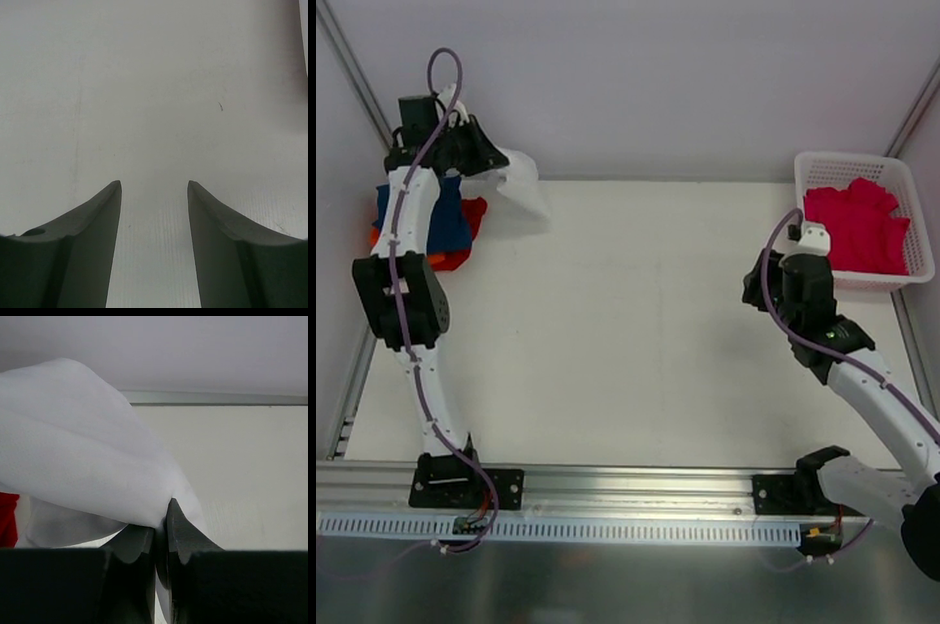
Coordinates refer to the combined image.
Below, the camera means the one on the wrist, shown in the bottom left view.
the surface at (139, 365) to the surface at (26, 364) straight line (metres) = 0.148
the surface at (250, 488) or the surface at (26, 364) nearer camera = surface at (26, 364)
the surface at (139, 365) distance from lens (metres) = 0.371
